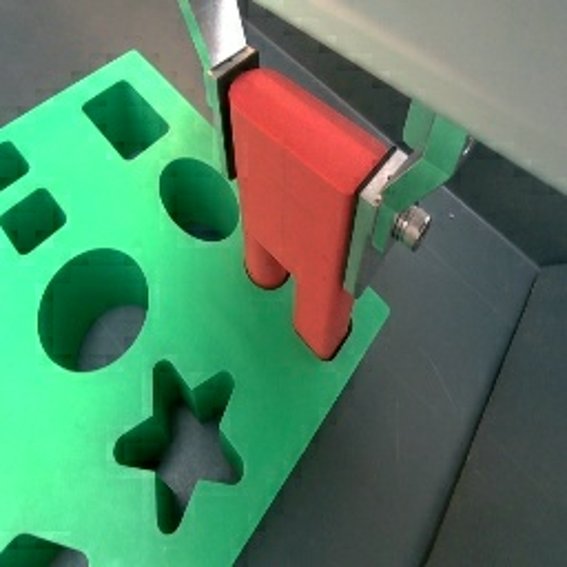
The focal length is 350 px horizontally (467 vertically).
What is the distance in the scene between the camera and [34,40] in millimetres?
321

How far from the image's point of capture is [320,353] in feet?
0.570

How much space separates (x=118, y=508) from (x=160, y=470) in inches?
2.07

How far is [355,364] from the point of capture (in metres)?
0.180

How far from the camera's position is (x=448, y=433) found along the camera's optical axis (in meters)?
0.222

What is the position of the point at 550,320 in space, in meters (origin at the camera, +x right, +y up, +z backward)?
(0.190, -0.019, -0.237)

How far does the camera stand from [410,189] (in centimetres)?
9.8

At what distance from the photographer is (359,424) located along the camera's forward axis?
0.218m

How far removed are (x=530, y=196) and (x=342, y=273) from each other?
0.219 metres

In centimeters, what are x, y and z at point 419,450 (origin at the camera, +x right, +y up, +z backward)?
(8.9, -7.9, -21.5)

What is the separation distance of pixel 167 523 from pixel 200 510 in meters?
0.028

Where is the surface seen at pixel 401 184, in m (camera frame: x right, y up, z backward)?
(0.036, 0.021, -0.099)

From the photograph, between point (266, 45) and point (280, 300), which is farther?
point (266, 45)

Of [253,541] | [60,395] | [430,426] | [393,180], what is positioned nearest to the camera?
[393,180]

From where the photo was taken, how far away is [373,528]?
0.643 feet

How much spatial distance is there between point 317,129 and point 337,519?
0.162m

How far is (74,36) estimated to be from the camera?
1.080 ft

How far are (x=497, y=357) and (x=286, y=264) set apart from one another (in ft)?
0.609

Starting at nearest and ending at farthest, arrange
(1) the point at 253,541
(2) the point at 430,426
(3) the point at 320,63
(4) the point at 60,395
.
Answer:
(4) the point at 60,395 < (1) the point at 253,541 < (2) the point at 430,426 < (3) the point at 320,63

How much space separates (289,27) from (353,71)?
0.075m

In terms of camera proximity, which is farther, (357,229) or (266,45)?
(266,45)

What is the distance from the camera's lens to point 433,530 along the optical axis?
7.83 inches

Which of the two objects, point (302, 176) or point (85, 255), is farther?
point (85, 255)
